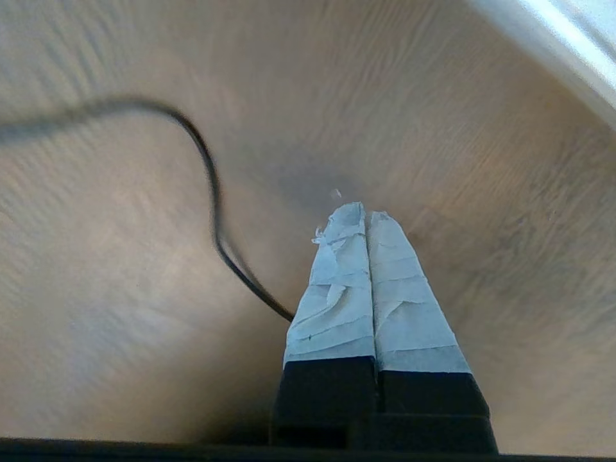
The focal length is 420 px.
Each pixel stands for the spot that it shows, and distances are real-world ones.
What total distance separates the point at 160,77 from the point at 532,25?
0.414m

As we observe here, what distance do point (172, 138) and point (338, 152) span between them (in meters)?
0.202

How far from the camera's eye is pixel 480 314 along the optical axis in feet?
2.211

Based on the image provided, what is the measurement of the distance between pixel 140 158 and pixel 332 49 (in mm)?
259

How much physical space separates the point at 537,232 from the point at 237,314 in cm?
46.8

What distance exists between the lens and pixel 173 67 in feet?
1.530

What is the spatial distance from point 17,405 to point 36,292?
0.739 ft

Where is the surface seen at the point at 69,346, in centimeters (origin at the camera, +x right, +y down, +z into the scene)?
(-34.8, 17.0, 61.3)

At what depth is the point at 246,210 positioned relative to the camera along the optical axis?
549mm

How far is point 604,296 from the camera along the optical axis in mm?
688

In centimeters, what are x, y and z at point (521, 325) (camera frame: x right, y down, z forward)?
(36.6, 16.3, 69.4)

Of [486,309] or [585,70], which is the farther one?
[486,309]

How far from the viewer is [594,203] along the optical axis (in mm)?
604

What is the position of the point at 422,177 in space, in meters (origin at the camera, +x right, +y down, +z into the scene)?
(0.155, -0.072, 0.557)

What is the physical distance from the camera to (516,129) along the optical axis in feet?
1.779

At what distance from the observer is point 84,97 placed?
47.0cm

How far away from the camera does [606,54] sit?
443 mm

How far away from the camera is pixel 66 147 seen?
0.490 meters

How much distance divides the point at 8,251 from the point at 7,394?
0.258 m
